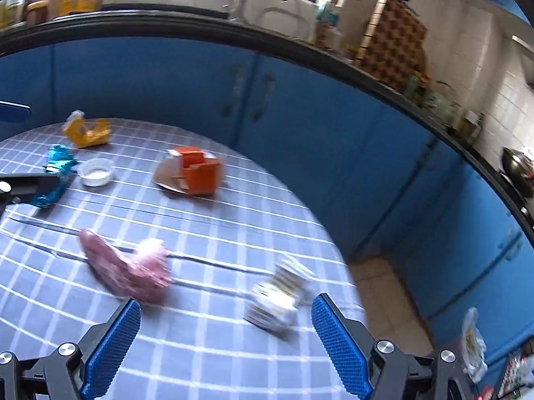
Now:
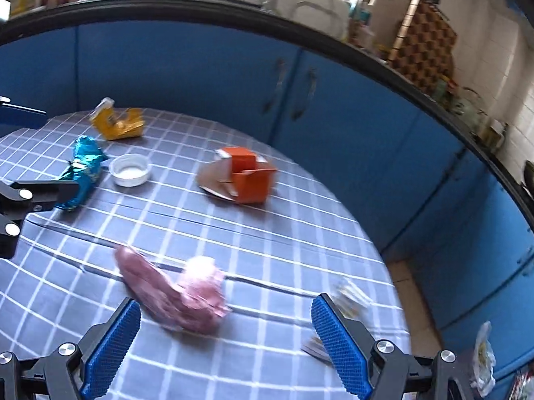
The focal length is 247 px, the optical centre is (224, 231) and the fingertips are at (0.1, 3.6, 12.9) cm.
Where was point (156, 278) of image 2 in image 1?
[110, 253]
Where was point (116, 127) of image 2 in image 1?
[85, 136]
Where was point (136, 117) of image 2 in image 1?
[104, 126]
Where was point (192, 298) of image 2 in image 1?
[138, 268]
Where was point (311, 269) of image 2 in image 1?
[256, 249]
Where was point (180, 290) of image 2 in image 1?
[127, 262]
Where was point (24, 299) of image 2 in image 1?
[5, 281]
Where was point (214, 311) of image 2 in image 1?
[157, 281]
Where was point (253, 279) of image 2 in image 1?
[198, 257]
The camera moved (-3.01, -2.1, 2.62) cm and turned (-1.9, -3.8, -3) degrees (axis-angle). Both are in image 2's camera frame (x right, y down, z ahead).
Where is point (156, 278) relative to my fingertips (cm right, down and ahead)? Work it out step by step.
Same point in image 1: (110, 253)
Lens distortion: small
Without the rotation = (110, 253) rotated by (1.9, 3.8, 3) degrees = (129, 239)
Shift in y = 239 - 278 = -39 px
Pixels from centre = 239 - 231 = 8 px
Depth = (focal length × move down - pixels from centre × move ahead) / shift = (247 × (-2.1) - 8 × 2.62) / (-39) = (-518.7 - 20.96) / (-39) = -539.66 / (-39) = 13.8 cm
Right of the camera ≈ -4.0 cm
Down from the camera ≈ 2.7 cm
From the fingertips = (right, down, depth) - fingertips = (-4.0, 2.7, 13.8) - (0.1, 3.6, 12.9) = (-4.1, -0.9, 0.9) cm
Is that point where the fingertips would close? maybe
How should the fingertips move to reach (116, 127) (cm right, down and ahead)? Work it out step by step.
Same point in image 1: (85, 136)
Lens distortion: too large to triangulate
Depth ≈ 25.3 cm
Right of the camera ≈ -12.8 cm
Down from the camera ≈ -12.3 cm
From the fingertips = (right, down, depth) - fingertips = (-12.8, -12.3, 25.3) - (0.1, 3.6, 12.9) = (-12.9, -15.9, 12.4) cm
Is that point where the fingertips would close? no
